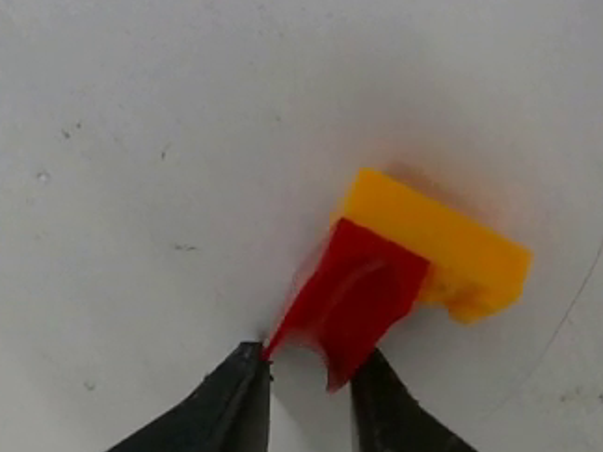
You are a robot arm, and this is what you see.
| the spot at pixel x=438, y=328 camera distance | 141 mm |
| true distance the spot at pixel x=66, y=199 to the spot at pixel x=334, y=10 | 62 mm |
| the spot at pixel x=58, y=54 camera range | 126 mm |
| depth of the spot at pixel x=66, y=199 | 140 mm |
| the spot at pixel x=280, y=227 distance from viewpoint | 136 mm |
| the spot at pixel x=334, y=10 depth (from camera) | 116 mm |
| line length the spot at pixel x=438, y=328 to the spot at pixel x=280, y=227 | 37 mm |
